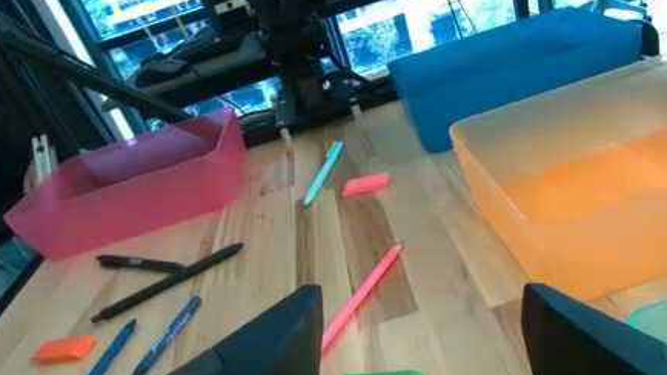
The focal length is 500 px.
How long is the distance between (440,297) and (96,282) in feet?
1.201

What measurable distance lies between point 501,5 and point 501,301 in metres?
3.408

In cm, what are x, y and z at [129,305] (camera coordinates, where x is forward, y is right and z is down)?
(45.7, -18.0, 10.5)

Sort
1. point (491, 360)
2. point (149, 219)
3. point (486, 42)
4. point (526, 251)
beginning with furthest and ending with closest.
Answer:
1. point (486, 42)
2. point (149, 219)
3. point (526, 251)
4. point (491, 360)

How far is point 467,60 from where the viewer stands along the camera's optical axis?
673 millimetres

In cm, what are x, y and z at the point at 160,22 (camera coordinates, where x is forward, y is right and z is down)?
(364.6, -118.1, -113.8)

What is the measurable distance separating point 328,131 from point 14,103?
1.350 feet

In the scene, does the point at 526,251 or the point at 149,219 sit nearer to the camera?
the point at 526,251

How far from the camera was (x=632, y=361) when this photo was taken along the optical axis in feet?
0.212

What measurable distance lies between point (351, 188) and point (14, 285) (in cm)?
39.3

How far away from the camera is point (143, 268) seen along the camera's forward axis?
20.35 inches

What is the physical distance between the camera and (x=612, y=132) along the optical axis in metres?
0.435

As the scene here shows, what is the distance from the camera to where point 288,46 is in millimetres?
687

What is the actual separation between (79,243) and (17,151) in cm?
24.6

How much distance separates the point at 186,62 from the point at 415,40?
9.050 feet

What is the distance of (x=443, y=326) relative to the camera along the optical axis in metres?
0.315

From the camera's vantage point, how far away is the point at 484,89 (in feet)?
1.663

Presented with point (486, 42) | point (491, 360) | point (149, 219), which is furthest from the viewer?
point (486, 42)

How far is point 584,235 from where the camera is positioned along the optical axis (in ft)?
0.854

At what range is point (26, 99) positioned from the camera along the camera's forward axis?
700mm

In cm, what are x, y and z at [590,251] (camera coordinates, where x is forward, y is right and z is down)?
(26.7, 14.6, 3.6)

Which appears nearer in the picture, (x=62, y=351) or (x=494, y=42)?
(x=62, y=351)
